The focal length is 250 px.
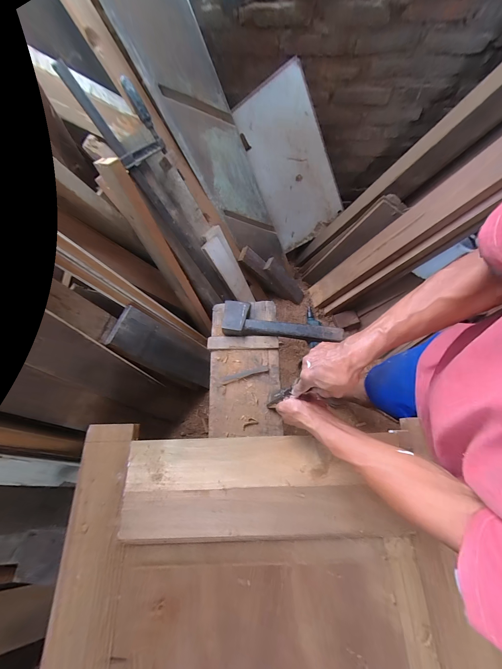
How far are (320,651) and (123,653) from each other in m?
0.345

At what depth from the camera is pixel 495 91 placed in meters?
0.773

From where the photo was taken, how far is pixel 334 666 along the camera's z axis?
0.433 metres

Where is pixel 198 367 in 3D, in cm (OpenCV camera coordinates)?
(-21.8, 13.5, 104.8)

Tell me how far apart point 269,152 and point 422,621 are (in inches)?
53.02

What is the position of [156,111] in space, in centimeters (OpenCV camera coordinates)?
(-27.7, -65.4, 74.8)

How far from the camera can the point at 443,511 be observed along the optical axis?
1.002 feet

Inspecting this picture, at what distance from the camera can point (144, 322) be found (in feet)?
2.686

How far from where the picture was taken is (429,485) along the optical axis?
329mm

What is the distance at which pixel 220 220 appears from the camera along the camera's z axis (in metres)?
1.026

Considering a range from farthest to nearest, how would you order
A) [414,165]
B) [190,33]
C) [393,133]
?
[393,133] > [414,165] > [190,33]

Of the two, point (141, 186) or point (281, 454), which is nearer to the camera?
point (281, 454)

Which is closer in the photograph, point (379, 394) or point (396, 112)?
point (379, 394)

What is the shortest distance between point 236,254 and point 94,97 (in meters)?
0.641

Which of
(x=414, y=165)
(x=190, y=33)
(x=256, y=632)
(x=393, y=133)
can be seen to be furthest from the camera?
(x=393, y=133)

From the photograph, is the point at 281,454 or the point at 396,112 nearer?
the point at 281,454

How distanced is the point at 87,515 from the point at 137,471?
120mm

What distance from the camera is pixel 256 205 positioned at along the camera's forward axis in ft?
3.327

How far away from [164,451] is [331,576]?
1.319 ft

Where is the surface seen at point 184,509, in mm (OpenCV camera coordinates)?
(-136, 357, 519)

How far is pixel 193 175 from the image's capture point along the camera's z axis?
0.894m

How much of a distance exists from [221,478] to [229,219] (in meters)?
0.919

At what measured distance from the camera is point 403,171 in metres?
0.984
